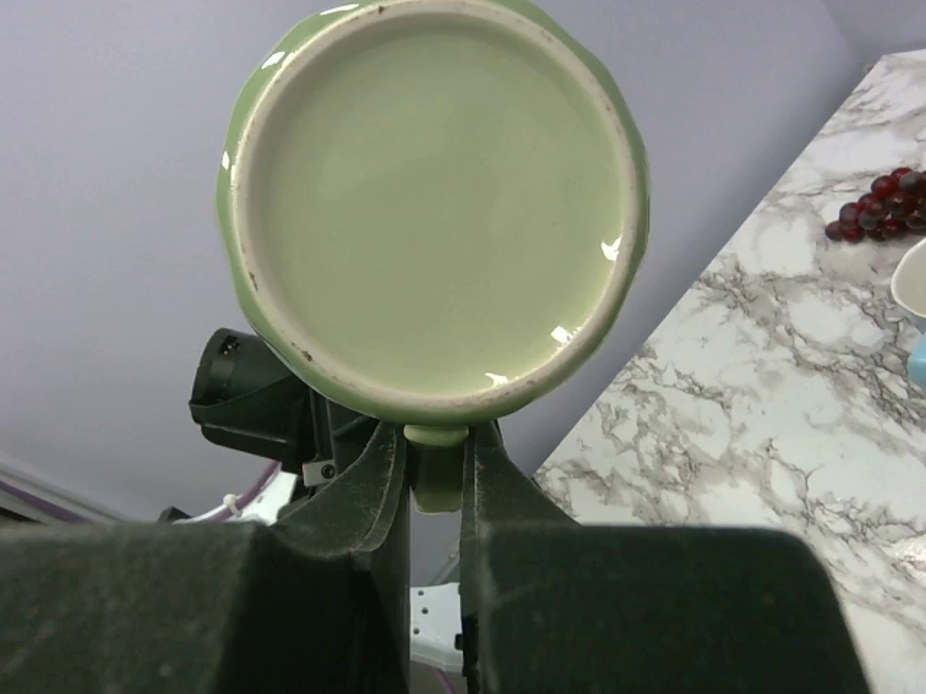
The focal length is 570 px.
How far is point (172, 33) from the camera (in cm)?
54.4
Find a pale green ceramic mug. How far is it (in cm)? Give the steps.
Location: (436, 195)
Edges: (287, 364), (575, 41)
Size in pixels = sqrt((575 - 287)^2 + (364 - 41)^2) = 433 px
Actual size ≈ 7.1 cm
Depth = focal length * actual size / size in pixels = 570 * 7.1 / 433 = 9.3 cm
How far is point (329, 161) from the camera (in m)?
0.090
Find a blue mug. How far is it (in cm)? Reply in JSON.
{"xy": [902, 288], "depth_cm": 40.5}
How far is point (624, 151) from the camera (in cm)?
9.6
